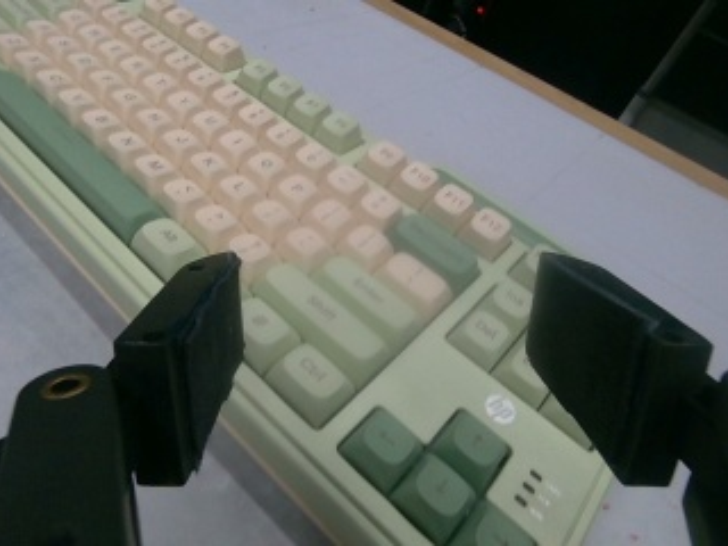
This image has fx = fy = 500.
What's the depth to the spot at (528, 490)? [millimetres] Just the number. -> 144
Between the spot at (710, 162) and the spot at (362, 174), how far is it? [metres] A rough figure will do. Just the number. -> 1.57
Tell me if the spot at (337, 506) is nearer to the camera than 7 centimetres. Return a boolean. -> false
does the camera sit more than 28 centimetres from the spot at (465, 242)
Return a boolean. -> false
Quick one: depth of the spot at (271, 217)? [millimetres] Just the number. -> 187
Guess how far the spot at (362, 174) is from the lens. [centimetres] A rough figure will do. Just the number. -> 23
